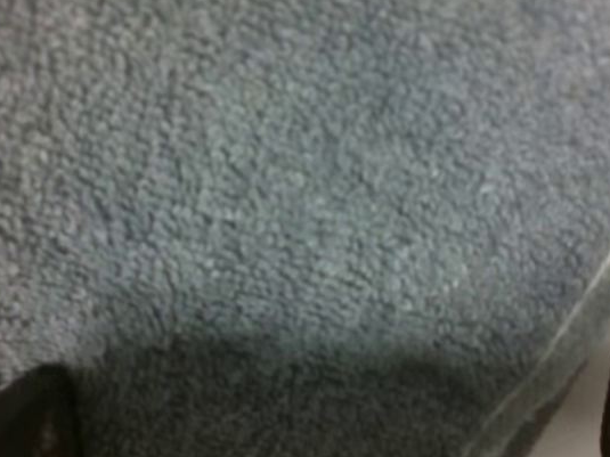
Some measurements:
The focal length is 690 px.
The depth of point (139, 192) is 10 cm.
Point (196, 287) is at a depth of 11 cm.
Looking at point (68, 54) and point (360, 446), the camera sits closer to point (68, 54).
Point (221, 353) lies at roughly 11 cm from the camera.
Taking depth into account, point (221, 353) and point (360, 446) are 3 cm apart.
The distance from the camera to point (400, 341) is 11 cm.
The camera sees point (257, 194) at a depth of 10 cm.
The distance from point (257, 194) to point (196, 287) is 2 cm.
